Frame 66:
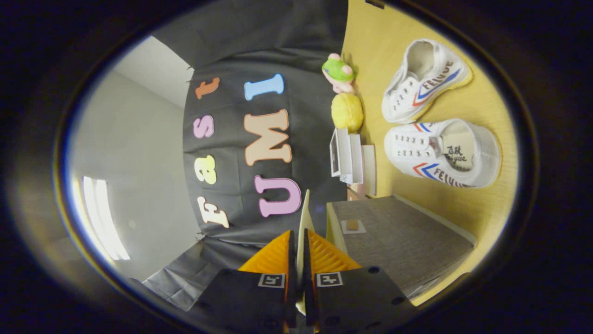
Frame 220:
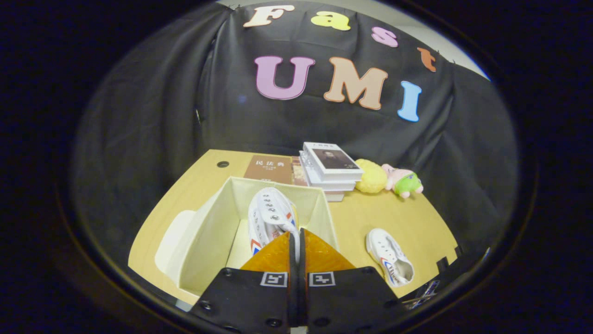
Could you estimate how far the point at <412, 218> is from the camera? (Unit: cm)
43.8 cm.
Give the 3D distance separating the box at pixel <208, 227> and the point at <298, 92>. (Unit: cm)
79.7 cm.
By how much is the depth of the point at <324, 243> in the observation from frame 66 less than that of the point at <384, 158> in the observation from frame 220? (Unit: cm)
78.9 cm.
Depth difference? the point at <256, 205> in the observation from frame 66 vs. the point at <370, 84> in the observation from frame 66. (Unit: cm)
70.9 cm.
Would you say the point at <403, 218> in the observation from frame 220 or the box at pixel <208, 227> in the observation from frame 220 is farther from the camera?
The point at <403, 218> in the observation from frame 220.
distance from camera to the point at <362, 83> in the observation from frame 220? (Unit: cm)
65.9 cm.
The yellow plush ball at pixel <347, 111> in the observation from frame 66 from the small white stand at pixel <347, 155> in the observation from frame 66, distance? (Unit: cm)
17.0 cm.
